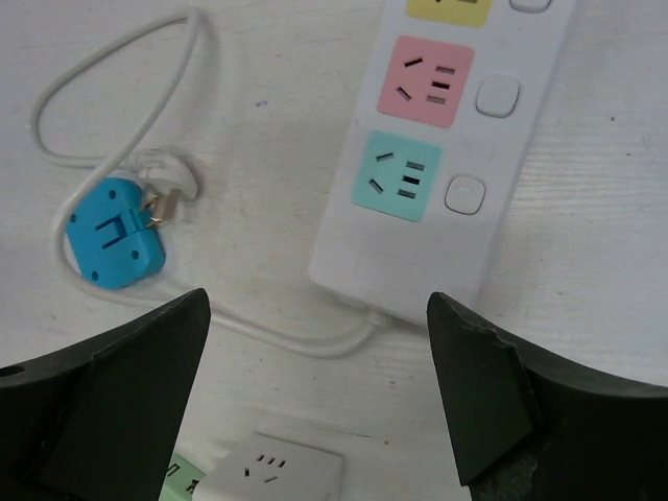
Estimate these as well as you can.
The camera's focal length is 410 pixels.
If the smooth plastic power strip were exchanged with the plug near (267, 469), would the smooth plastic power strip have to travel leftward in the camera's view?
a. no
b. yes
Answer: b. yes
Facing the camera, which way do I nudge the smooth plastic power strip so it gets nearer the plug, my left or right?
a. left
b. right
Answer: b. right
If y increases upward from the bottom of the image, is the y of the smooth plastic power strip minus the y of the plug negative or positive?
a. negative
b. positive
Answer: b. positive
